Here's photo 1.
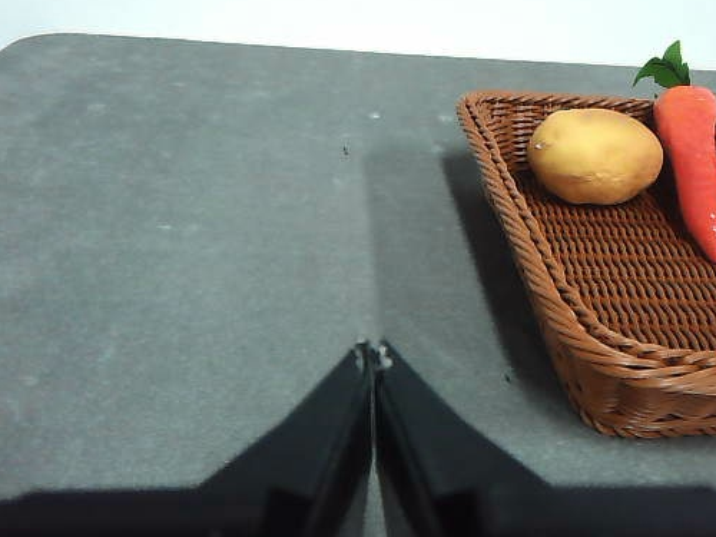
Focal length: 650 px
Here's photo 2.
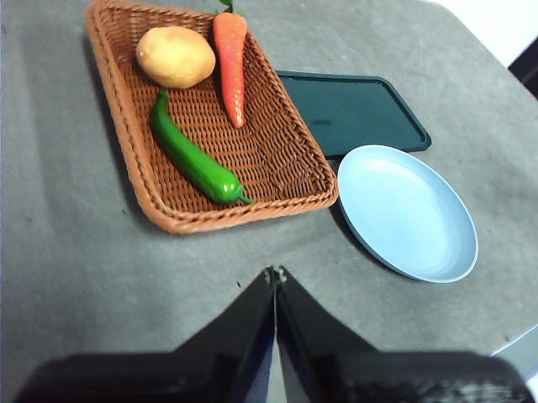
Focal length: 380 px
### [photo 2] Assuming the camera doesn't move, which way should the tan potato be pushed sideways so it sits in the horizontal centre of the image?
Right

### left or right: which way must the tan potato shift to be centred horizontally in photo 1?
Left

